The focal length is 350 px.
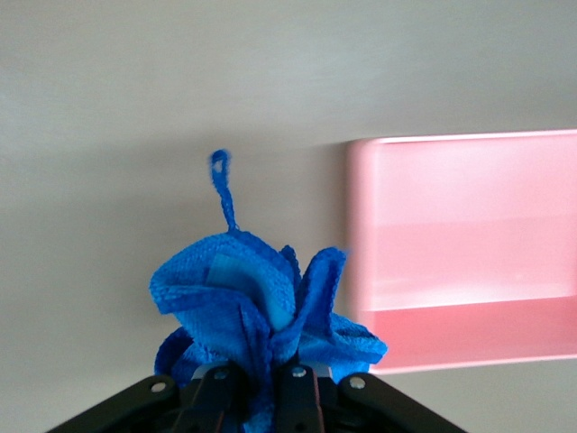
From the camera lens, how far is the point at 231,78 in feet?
1.152

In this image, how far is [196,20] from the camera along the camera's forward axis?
333 millimetres

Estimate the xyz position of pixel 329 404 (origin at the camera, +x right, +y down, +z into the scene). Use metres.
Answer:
(0.012, 0.057, 0.107)

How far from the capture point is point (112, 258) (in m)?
0.404

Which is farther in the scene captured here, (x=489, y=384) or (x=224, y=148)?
(x=489, y=384)

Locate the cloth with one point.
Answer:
(257,308)

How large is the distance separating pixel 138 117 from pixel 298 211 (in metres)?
0.196

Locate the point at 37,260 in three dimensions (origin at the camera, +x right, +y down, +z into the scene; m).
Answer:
(-0.293, 0.049, 0.400)

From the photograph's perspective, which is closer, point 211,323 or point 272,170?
point 211,323

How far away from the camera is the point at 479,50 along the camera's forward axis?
356 millimetres

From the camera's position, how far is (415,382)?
1.605 ft

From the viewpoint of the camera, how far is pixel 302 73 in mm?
353

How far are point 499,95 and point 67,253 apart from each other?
0.513 meters

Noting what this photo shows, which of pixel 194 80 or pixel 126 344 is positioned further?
pixel 126 344

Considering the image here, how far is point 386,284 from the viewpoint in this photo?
0.433 meters

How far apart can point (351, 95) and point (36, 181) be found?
0.349 metres

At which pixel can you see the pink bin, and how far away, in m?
[469, 253], 0.426 m

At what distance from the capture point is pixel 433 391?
497 mm

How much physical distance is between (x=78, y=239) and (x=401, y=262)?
379 millimetres
